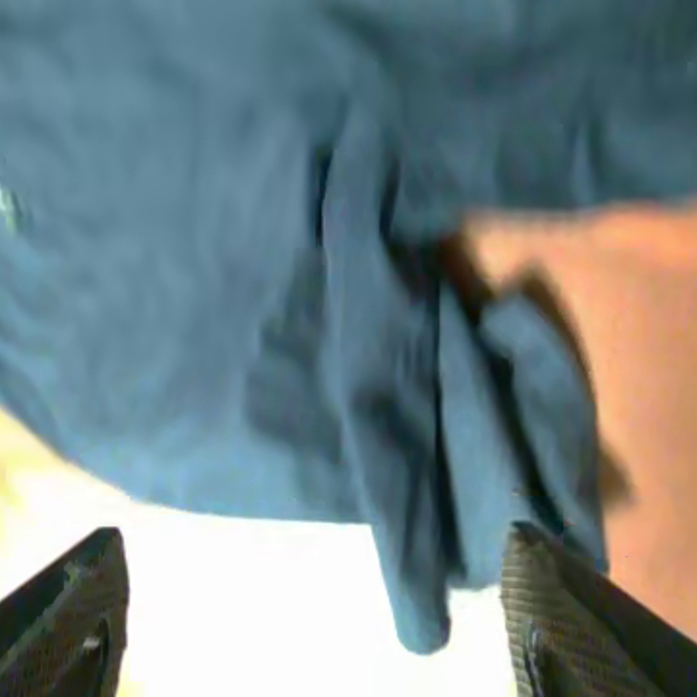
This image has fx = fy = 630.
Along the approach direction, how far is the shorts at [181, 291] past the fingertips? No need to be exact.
23 centimeters.

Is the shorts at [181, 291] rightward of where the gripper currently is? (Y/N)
N.

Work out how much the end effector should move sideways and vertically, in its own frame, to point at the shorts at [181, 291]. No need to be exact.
7 centimeters to the left, 4 centimeters down.

